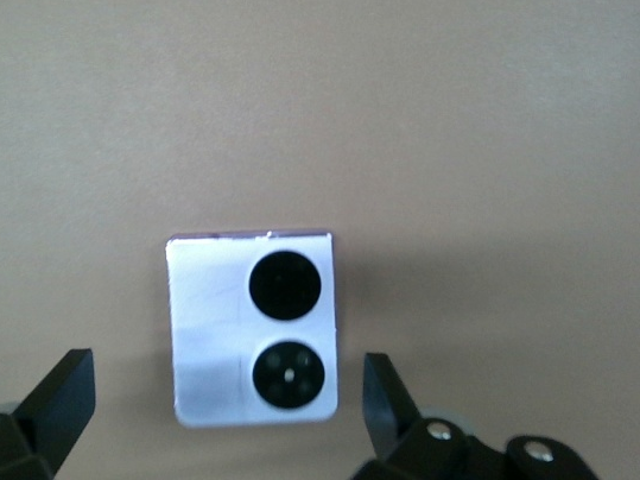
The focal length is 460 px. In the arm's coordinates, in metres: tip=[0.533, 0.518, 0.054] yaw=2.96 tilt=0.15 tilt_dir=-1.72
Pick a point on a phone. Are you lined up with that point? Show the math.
Phone: pixel (252, 327)
Where the gripper would land: (239, 332)
Gap right in the picture ≈ 0.006 m
Gap up in the picture ≈ 0.002 m
Picture right, in the arm's axes = (cos(yaw), sin(yaw)) = (cos(2.96), sin(2.96)) = (-0.984, 0.181)
Picture up, in the arm's axes = (-sin(yaw), cos(yaw)) = (-0.181, -0.984)
Move = gap right × picture right + gap up × picture up = 0.006 × (-0.984, 0.181) + 0.002 × (-0.181, -0.984) = (-0.006, -0.001) m
Goal = tip + move = (0.533, 0.518) + (-0.006, -0.001) = (0.527, 0.517) m
Length of the move = √((-0.006)² + (-0.001)²) = 0.006 m
Lined up (within 0.02 m)? 0.006 < 0.02, so yes
